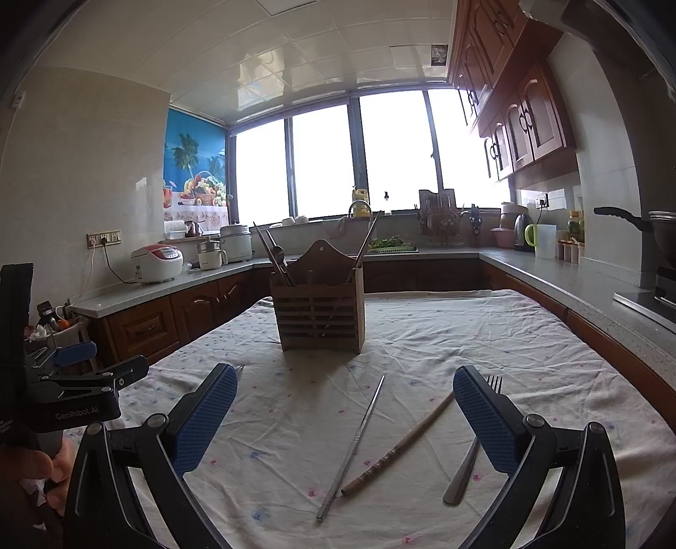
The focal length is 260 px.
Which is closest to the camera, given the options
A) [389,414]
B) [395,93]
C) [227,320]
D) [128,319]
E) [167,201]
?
[389,414]

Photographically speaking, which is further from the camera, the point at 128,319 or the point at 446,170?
the point at 446,170

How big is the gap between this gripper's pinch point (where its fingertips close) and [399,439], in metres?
0.149

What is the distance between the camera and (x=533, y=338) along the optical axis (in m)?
0.363

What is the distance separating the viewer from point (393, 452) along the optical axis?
19.9cm

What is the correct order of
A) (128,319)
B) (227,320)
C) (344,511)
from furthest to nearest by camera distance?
(227,320) → (128,319) → (344,511)

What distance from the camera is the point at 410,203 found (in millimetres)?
2003

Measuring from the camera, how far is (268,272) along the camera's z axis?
5.424ft

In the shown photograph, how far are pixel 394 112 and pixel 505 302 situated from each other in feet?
6.749

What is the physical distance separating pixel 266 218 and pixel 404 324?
221.8 centimetres

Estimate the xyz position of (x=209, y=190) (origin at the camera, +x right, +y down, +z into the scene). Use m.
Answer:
(-1.257, -0.932, 2.087)

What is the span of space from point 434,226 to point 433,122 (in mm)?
1019

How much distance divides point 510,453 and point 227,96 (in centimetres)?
258.1

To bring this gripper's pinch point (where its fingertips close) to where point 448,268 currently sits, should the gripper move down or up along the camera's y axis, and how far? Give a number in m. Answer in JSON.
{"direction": "up", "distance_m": 0.152}

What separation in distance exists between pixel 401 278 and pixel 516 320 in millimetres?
995

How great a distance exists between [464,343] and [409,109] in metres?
2.224

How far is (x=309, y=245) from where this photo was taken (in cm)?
212.1

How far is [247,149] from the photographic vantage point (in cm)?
229.2

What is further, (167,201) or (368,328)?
(167,201)

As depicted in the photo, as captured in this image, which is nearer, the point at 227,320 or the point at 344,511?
the point at 344,511

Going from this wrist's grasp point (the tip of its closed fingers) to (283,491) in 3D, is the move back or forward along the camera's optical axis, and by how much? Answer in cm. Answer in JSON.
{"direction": "forward", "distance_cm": 3.2}

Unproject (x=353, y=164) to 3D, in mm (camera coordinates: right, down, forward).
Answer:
(88, -1079, 2058)

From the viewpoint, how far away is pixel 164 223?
59.79 inches

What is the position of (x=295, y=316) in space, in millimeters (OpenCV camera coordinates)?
(-80, 44, 426)

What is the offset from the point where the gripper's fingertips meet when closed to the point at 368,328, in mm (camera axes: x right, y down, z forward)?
(48, 41, 390)

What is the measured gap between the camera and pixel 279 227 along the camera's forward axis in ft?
7.193

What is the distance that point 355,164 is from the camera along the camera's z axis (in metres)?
2.053
